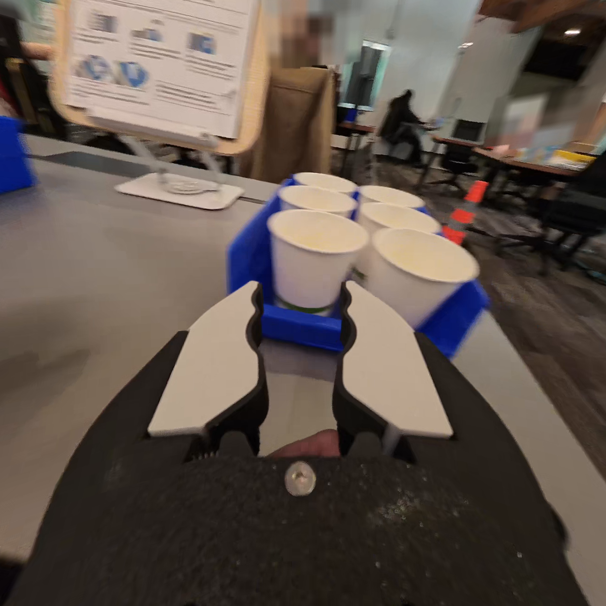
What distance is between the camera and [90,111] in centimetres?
40.5

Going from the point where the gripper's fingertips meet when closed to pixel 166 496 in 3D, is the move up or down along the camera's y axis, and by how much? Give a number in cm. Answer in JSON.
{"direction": "down", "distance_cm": 4.5}

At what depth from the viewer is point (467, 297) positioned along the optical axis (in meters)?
0.22

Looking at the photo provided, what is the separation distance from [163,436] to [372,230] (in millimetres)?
272

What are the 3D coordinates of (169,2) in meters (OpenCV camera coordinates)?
(-0.209, -0.469, 0.397)

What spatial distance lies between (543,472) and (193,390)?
0.937ft

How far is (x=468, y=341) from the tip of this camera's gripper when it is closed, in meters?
0.28

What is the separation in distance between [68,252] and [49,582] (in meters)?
0.41

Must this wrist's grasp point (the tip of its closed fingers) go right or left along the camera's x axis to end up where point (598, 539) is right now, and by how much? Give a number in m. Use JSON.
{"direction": "right", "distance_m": 0.205}

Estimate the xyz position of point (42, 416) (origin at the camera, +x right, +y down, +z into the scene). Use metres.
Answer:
(-0.188, 0.082, 0.183)

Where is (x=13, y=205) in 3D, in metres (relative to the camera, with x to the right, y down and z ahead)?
(-0.466, -0.157, 0.409)

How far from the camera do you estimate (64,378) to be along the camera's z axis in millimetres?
206

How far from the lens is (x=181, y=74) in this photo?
0.41 meters

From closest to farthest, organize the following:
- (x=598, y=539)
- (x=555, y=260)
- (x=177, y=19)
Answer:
(x=598, y=539)
(x=177, y=19)
(x=555, y=260)

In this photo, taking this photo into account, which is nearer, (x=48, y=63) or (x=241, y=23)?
(x=241, y=23)

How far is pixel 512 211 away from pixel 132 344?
5.18 m

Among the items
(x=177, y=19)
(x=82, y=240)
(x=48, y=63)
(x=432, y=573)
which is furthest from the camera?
(x=48, y=63)

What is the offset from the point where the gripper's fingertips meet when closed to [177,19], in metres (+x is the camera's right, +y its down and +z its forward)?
(-0.197, -0.437, 0.256)

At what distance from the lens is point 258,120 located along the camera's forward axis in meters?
0.42

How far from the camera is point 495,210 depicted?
3.82 metres

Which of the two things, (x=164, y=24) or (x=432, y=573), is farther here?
(x=164, y=24)

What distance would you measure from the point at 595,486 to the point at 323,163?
183.7cm

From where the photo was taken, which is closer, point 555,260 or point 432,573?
point 432,573

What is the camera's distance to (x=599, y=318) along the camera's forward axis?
1841 mm

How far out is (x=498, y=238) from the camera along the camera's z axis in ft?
8.86

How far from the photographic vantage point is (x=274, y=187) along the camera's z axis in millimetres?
688

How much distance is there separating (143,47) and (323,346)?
55.0cm
